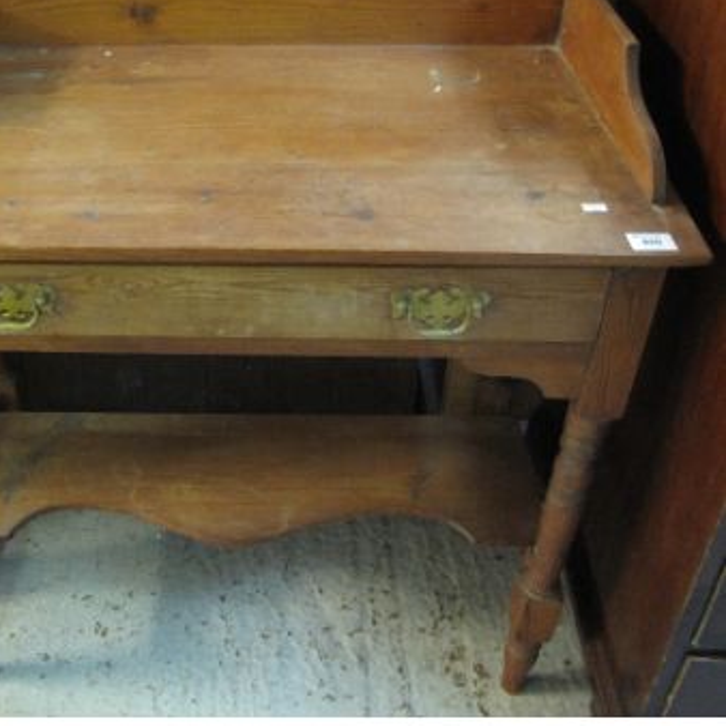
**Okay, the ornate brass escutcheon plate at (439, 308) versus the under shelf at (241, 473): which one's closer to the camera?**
It looks like the ornate brass escutcheon plate is nearer.

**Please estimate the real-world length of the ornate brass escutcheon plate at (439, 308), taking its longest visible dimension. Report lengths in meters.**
Best guess, 0.097 m.

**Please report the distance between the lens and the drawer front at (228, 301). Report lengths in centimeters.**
It's roughly 144.2 cm from the lens.

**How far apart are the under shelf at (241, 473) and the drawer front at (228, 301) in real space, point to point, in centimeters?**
My estimate is 45.7 cm.

